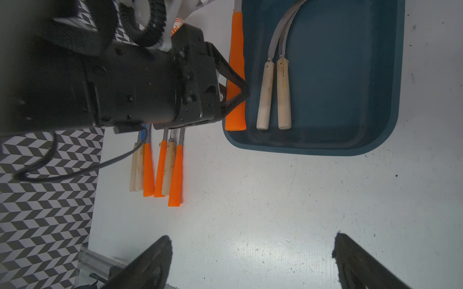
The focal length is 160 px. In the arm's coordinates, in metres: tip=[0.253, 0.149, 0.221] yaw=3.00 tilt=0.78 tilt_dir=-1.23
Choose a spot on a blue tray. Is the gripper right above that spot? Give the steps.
Blue tray: at (346, 36)
Going straight down, the gripper lands at: (292, 203)
Error right in the image ≈ 0.107 m
Error up in the image ≈ 0.261 m
Image right, in the arm's axes = (cos(yaw), sin(yaw)) = (cos(3.00), sin(3.00)) = (-0.990, 0.141)
Image up, in the arm's axes = (-sin(yaw), cos(yaw)) = (-0.141, -0.990)
Move = error right × image right + error up × image up = 0.107 × (-0.990, 0.141) + 0.261 × (-0.141, -0.990) = (-0.143, -0.243) m
Target = tip + move = (0.253, 0.149) + (-0.143, -0.243) = (0.110, -0.094) m
Length of the move = √((-0.143)² + (-0.243)²) = 0.282 m
Lined up (within 0.02 m)? 0.282 ≥ 0.02, so no
